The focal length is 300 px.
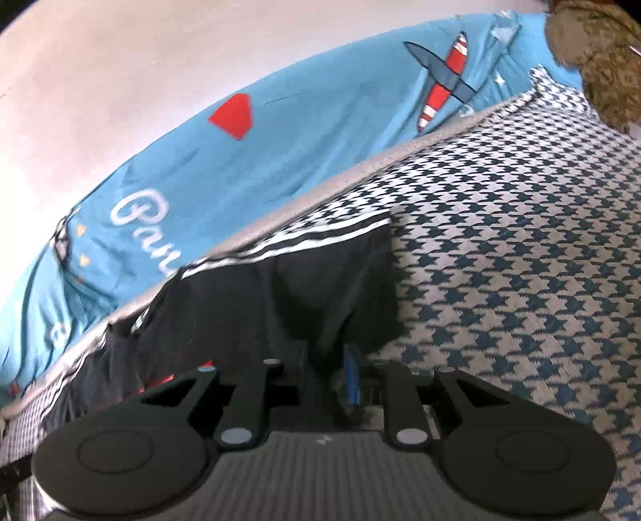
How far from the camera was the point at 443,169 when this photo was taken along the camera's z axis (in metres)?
0.306

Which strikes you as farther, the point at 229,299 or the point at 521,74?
the point at 521,74

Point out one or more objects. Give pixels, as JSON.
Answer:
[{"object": "brown plush toy", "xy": [601, 60]}]

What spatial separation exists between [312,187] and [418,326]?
0.761 feet

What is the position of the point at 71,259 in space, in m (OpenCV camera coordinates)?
(-0.377, -0.028, 0.325)

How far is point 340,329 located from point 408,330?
50 millimetres

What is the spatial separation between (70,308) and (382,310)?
0.468 meters

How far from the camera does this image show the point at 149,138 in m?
0.357

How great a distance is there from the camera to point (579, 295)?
15.8 centimetres

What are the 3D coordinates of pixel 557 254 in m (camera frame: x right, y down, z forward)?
(0.187, -0.019, 0.186)

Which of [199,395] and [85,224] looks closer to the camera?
[199,395]

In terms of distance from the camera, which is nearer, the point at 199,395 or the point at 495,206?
the point at 199,395

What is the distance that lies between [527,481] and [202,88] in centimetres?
48.9

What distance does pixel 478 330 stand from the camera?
0.604 feet

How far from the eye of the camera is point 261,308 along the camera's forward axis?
26.3cm

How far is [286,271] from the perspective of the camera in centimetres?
28.5

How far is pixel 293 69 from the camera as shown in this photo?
0.316 meters

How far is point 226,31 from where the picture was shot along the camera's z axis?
305 millimetres
